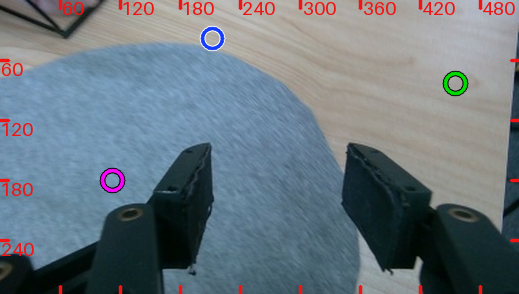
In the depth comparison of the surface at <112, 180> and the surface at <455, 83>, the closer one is the surface at <112, 180>.
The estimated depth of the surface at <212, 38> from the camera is 8 in.
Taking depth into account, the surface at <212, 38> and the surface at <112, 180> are 5 in apart.
